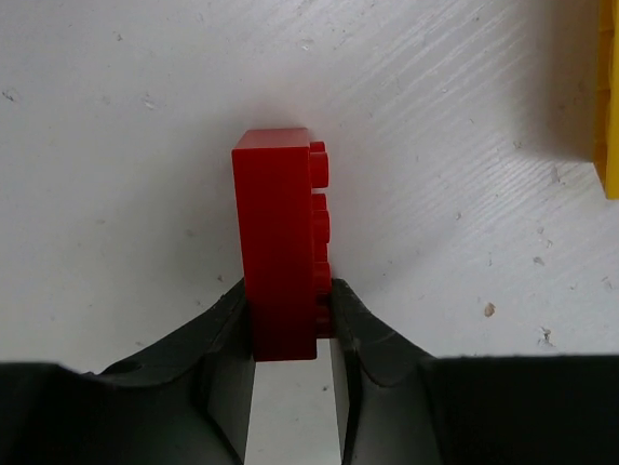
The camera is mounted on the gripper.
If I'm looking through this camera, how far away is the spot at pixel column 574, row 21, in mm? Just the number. 119
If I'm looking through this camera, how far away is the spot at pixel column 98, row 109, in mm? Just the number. 127
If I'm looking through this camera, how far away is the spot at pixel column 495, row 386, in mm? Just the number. 32
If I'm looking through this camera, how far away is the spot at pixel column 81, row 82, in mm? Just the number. 125
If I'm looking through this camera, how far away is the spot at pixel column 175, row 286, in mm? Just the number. 150
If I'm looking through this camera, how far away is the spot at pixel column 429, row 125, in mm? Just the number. 130
